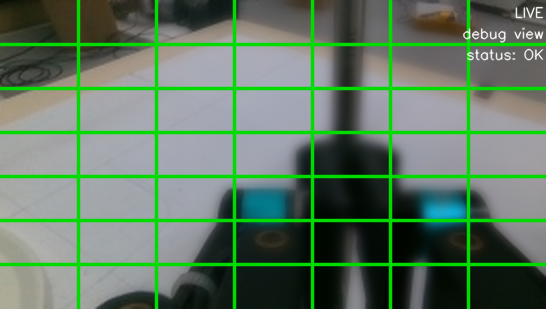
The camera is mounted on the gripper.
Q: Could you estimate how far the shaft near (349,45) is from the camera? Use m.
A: 0.099
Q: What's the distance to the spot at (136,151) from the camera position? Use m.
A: 0.380
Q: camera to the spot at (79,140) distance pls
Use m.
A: 0.394
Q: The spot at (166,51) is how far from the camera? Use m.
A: 0.591
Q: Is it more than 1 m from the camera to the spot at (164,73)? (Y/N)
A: N
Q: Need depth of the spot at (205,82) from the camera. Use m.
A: 0.494
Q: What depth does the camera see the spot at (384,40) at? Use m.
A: 2.404
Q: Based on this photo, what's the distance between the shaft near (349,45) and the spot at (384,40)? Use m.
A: 2.489
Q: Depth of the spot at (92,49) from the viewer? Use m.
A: 2.201
